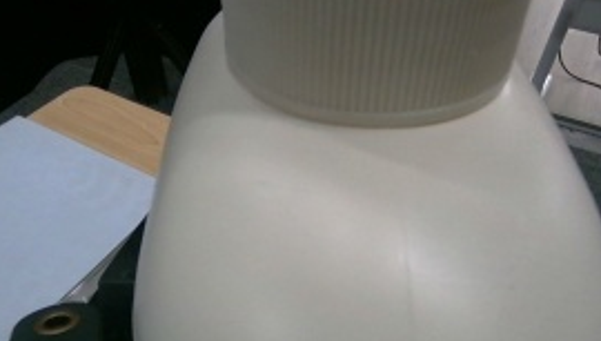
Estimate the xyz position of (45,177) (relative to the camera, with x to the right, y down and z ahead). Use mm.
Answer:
(-216, 6, 404)

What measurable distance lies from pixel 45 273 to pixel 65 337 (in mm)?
305

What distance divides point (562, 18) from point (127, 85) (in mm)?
1284

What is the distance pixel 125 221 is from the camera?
1.213ft

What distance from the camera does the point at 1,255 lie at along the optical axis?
0.345 meters

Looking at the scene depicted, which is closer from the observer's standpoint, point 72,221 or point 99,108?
point 72,221

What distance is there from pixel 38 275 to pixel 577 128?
5.094 feet

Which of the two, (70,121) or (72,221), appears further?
(70,121)

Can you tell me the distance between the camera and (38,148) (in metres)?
0.430

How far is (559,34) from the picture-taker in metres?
1.408

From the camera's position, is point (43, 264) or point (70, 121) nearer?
point (43, 264)

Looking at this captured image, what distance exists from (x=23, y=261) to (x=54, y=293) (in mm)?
42

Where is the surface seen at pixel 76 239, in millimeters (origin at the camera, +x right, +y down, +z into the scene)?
(-168, 52, 356)

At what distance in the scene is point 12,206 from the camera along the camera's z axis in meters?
0.380

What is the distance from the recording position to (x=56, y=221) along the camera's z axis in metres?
0.369

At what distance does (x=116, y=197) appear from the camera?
1.273 feet

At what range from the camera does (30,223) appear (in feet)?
1.202
